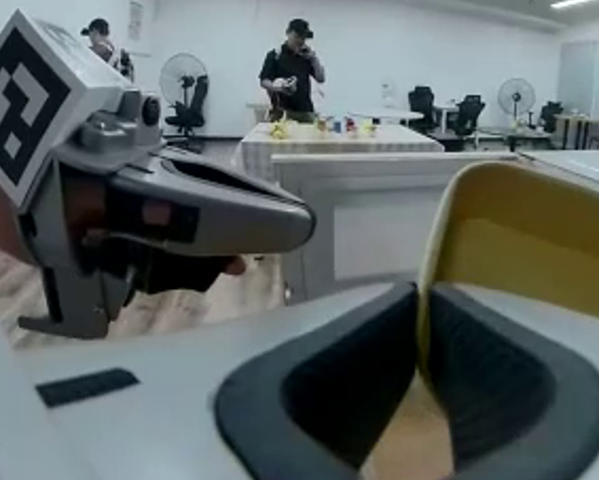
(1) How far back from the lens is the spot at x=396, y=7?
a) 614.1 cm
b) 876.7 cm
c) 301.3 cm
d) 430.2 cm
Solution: d)
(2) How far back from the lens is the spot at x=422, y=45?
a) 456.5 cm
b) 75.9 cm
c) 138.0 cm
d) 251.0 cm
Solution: a)
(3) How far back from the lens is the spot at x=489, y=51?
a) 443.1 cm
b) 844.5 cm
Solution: a)
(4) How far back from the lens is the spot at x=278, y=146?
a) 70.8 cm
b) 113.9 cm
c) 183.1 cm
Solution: c)
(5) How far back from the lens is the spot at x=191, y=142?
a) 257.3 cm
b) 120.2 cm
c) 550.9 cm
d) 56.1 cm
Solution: c)
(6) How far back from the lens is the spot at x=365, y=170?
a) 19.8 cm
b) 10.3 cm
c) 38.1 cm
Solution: c)
